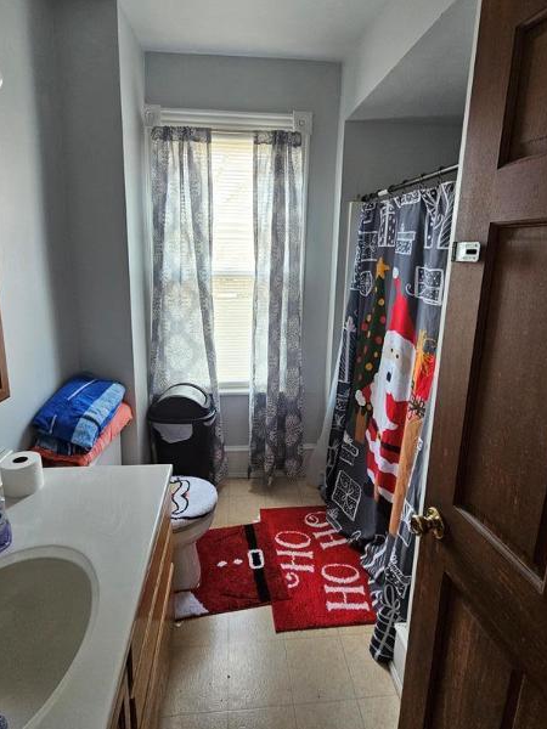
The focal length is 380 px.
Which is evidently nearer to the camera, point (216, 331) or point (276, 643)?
point (276, 643)

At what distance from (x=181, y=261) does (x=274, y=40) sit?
4.24ft

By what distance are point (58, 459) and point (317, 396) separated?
5.50 ft

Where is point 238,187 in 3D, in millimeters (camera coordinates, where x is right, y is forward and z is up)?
(-217, 2241, 1109)

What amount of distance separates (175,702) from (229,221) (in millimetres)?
2264

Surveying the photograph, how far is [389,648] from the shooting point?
161cm

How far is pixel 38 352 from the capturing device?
1.51m

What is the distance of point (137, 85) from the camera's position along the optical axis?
6.20 ft

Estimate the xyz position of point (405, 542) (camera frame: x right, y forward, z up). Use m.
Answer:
(0.54, 1.63, -0.71)

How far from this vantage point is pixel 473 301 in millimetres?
811

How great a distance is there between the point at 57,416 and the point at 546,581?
1553 millimetres

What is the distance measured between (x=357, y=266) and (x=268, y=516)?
157 cm

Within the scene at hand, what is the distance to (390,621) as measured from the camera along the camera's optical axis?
1.61 m

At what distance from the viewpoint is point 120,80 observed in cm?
159

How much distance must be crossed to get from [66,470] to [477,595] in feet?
4.04

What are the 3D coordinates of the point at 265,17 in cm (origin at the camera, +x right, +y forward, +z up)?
(-4, 163, 165)

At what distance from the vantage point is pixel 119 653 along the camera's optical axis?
2.53ft

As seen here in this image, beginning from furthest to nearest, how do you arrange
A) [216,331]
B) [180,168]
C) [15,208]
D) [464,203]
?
[216,331]
[180,168]
[15,208]
[464,203]

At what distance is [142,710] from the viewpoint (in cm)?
103

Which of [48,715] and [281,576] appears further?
[281,576]

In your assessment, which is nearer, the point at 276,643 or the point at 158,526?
the point at 158,526

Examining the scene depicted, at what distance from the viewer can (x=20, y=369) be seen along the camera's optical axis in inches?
54.2

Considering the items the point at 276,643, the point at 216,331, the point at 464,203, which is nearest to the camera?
the point at 464,203
